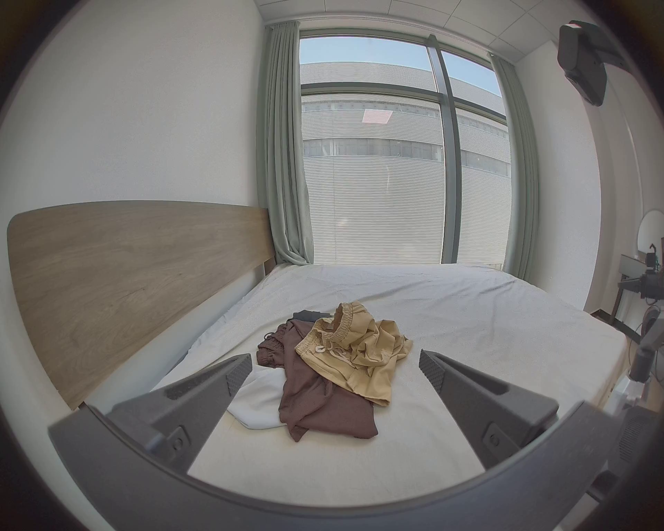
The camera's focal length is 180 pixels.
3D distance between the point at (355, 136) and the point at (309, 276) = 1.28 m
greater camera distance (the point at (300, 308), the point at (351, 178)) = The point at (351, 178)
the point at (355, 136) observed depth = 1.37 m
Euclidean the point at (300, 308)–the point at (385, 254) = 1.10 m
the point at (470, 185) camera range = 1.34 m
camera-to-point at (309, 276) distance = 1.20 m
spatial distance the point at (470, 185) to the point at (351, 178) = 1.13 m
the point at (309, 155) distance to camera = 1.41 m
